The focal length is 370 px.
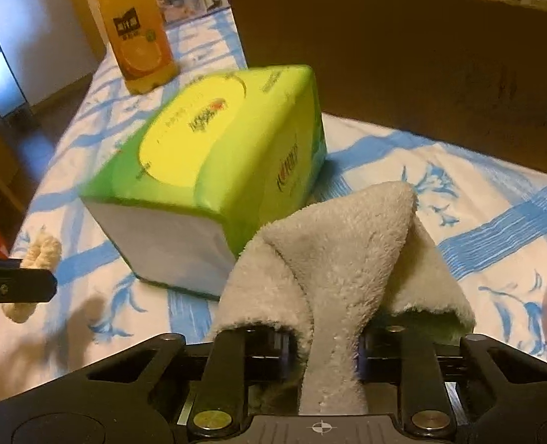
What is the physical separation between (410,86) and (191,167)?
176 millimetres

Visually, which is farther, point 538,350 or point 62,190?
point 62,190

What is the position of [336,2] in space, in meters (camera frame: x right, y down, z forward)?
(0.042, -0.162, 0.239)

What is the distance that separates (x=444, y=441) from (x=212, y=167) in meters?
0.143

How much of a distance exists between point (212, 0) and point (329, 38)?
28.32 inches

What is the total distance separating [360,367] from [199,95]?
0.625 ft

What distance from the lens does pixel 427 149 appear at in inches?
10.23

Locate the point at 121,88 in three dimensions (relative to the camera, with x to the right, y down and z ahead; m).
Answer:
(-0.262, -0.222, 0.567)

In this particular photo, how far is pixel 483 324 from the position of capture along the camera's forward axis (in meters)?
0.159

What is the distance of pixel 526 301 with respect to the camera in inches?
6.21

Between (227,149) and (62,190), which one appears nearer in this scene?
(227,149)

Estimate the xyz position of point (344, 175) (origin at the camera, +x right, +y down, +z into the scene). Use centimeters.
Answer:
(5.1, -3.3, 26.3)

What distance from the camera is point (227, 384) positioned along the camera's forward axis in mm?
70

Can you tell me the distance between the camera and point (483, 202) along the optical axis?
8.32 inches

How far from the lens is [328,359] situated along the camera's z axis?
0.318 ft

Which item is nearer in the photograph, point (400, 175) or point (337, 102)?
point (400, 175)

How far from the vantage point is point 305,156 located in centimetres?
23.1

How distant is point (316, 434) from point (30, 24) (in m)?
3.254

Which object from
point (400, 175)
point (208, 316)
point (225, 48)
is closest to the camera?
point (208, 316)

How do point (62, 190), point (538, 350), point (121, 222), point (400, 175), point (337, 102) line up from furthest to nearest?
1. point (62, 190)
2. point (337, 102)
3. point (400, 175)
4. point (121, 222)
5. point (538, 350)

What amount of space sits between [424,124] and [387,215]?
0.627 ft

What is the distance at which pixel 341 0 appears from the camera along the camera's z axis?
0.235 m

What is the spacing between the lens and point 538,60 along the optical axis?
6.56 inches
